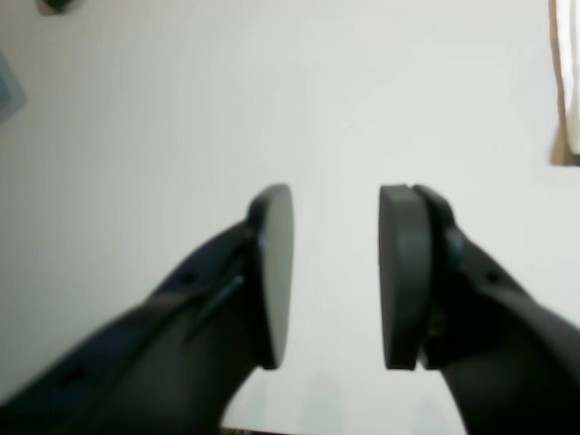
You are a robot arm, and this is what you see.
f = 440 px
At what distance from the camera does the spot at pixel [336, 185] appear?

26.5 cm

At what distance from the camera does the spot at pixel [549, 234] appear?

19.6 cm

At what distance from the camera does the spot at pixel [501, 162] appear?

22.2 cm

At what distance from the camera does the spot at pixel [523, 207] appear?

20.7 cm

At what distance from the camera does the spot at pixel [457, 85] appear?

25.4 cm

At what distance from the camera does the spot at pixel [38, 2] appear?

46.5 cm

